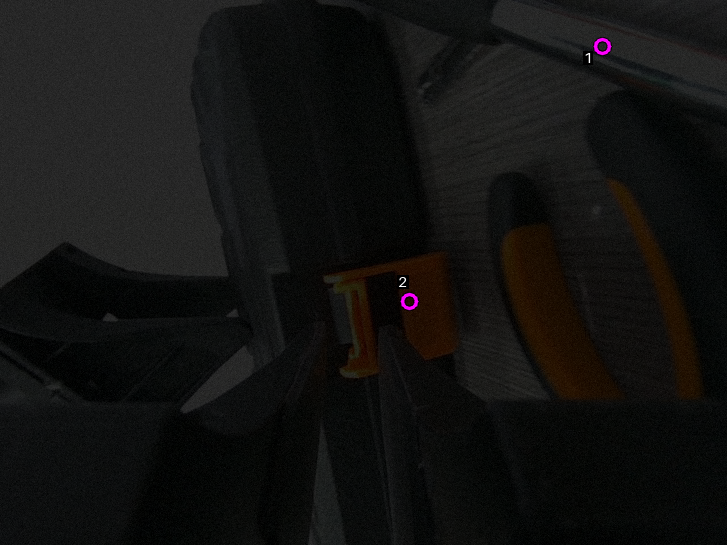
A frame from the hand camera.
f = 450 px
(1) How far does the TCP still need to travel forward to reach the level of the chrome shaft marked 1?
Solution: 0.007 m
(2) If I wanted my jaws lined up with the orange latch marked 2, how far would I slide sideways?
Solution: 0.020 m to the right
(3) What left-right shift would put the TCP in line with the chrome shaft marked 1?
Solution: 0.049 m to the right
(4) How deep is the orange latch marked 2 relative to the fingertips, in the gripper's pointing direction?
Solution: 0.011 m
